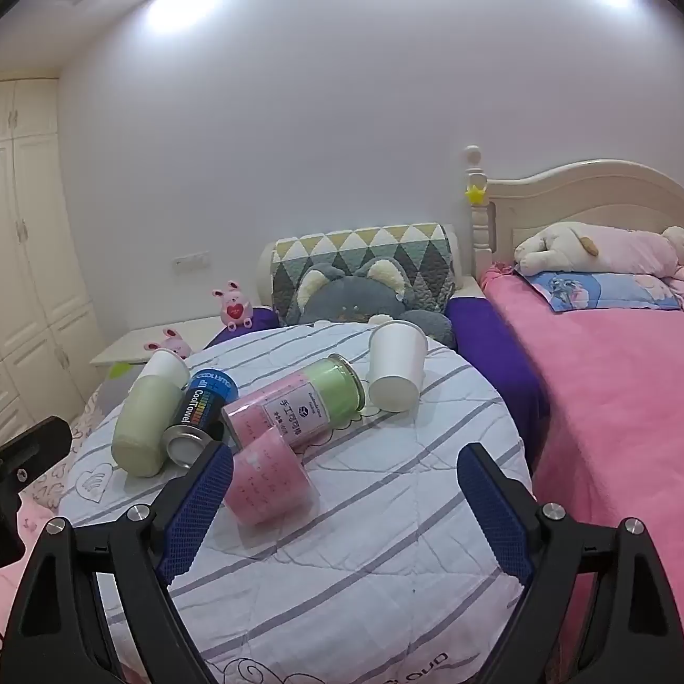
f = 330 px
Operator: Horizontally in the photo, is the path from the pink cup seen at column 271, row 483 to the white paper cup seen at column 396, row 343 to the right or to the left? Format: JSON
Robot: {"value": "right"}
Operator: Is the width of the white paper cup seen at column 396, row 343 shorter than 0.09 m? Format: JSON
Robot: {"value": true}
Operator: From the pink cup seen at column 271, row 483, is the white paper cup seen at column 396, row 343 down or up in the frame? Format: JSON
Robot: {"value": "up"}
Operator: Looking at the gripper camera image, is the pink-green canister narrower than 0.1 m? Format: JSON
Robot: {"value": true}
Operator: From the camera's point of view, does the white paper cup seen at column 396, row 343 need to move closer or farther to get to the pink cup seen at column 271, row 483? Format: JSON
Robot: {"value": "closer"}
